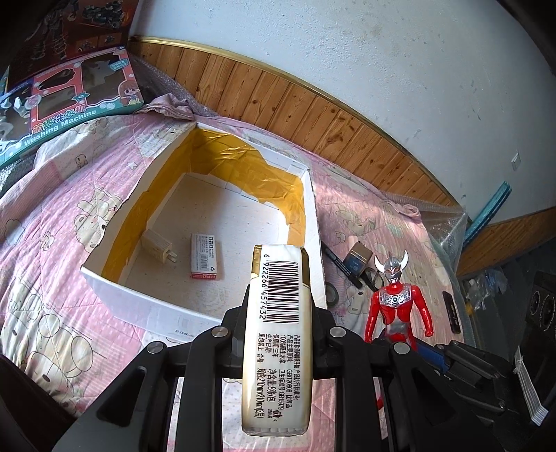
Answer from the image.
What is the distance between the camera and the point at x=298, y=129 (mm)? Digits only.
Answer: 655
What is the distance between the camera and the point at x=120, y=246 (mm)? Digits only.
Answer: 194
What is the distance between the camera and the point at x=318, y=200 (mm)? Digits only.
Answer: 560
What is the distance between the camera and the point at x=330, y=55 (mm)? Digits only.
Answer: 457
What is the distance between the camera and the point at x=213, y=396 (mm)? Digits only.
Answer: 48
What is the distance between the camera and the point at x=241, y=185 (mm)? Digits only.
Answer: 416
